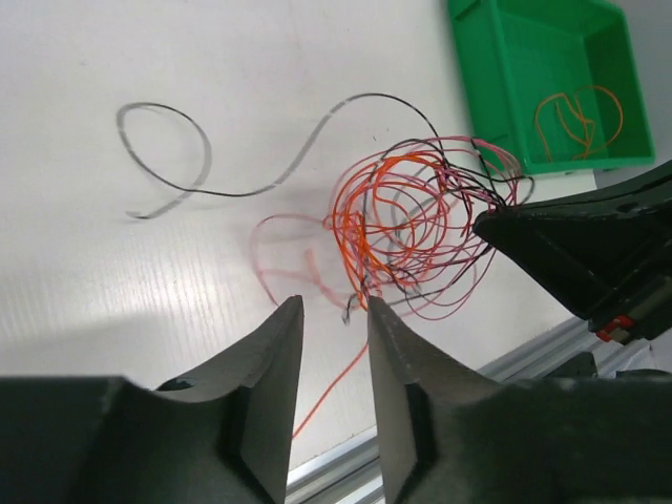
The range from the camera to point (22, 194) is 23.9 cm.
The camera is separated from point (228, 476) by 6.1 cm.
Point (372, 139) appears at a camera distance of 38.8 cm.
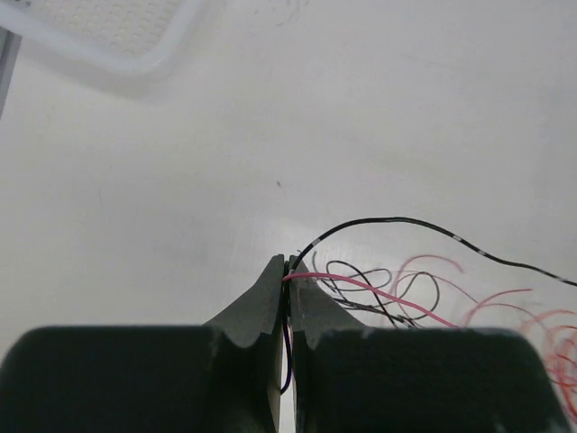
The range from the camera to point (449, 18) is 39.6 cm.
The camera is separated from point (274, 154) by 37.6 cm.
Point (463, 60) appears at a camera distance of 39.4 cm.
